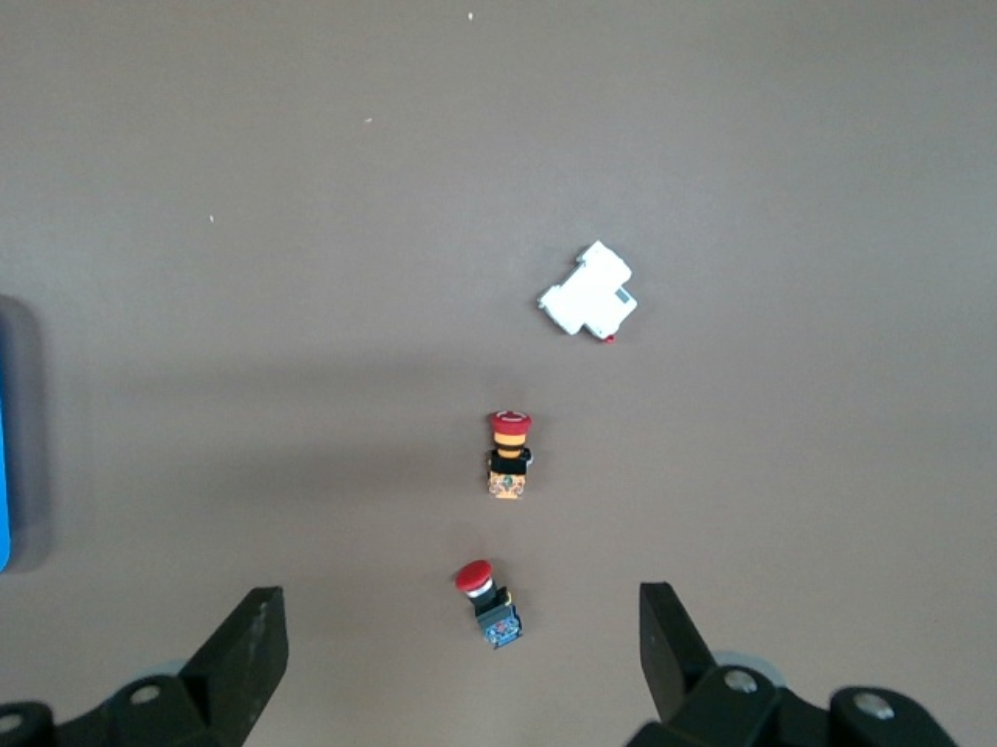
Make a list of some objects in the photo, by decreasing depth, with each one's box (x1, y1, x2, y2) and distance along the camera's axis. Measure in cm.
toy figurine: [455, 560, 522, 649], 57.7 cm
toy figurine: [488, 411, 533, 500], 55.8 cm
white toy: [539, 241, 637, 341], 53.2 cm

